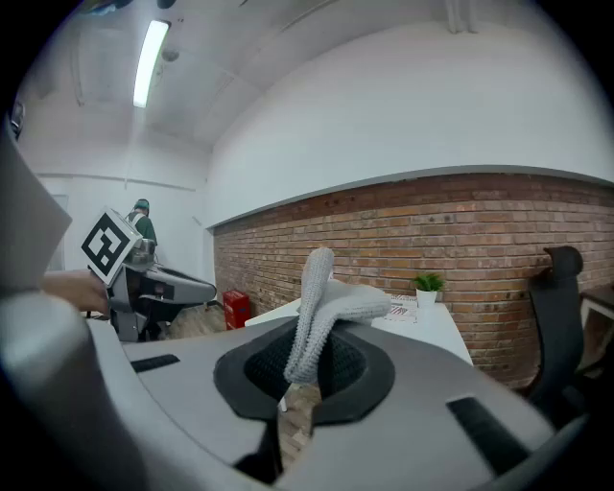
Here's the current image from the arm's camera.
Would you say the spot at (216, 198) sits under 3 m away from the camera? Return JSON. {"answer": true}
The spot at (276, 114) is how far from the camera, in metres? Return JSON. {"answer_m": 1.18}
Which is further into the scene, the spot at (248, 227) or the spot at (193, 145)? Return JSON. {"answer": "spot at (193, 145)"}
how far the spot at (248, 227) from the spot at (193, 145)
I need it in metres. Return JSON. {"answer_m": 2.59}
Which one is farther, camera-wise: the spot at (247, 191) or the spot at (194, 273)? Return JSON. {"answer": "spot at (194, 273)"}
